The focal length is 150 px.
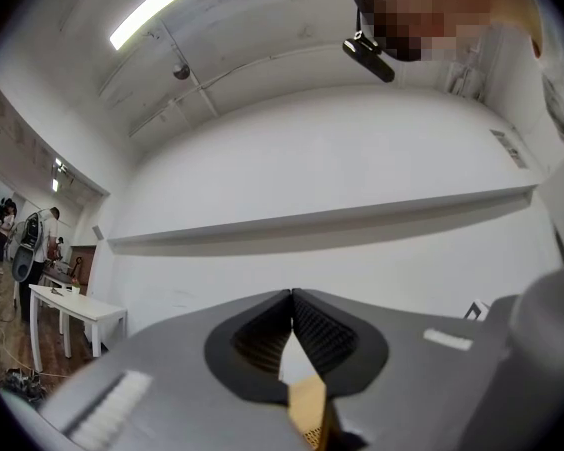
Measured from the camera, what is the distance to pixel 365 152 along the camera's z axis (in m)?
0.790

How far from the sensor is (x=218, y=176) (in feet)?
3.385

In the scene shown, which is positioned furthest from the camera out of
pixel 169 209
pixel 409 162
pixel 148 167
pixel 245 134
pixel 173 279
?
pixel 148 167

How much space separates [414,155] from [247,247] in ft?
3.965

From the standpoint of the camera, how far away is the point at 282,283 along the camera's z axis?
783 millimetres

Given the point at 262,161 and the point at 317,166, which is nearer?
the point at 317,166

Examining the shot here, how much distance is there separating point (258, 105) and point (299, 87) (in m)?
0.509

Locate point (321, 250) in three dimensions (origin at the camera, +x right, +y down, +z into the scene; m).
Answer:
(0.214, 0.137, 0.797)

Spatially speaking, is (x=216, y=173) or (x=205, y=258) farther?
(x=216, y=173)

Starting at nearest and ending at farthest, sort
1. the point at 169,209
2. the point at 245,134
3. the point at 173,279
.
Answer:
the point at 173,279 < the point at 169,209 < the point at 245,134

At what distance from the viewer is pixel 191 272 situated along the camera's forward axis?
95.6 centimetres

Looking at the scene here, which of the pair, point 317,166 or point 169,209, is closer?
point 317,166

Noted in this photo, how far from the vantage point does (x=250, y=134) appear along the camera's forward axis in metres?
1.163

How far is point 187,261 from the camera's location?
1002mm

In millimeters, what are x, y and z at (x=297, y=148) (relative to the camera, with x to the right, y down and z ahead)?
(104, -522, 941)

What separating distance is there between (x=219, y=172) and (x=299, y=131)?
0.683 meters

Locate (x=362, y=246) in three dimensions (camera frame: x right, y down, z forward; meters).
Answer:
(0.429, 0.115, 0.742)

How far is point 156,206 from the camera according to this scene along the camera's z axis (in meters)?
1.134

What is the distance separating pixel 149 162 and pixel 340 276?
8.846ft

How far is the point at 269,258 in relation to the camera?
2.809 feet

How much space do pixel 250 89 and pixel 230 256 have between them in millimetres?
1776

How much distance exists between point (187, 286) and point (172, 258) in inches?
11.90

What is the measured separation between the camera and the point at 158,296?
0.945 metres
